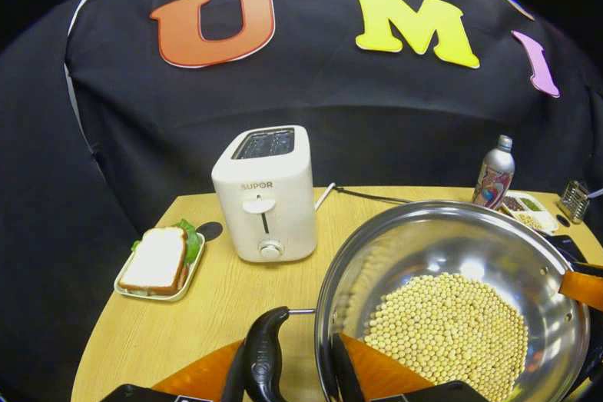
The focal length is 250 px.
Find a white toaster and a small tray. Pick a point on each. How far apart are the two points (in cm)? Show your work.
White toaster: pixel (260, 175), depth ≈ 25.4 cm
Small tray: pixel (140, 294), depth ≈ 28.9 cm
Difference in the image plane ≈ 24.7 cm
Depth difference = 28.9 − 25.4 = 3.5 cm
Distance = √(difference in the image plane² + depth difference²) = √(24.7² + 3.5²) = 24.9 cm
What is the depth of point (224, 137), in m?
0.51
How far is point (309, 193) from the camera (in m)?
0.28
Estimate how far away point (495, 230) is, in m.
0.20
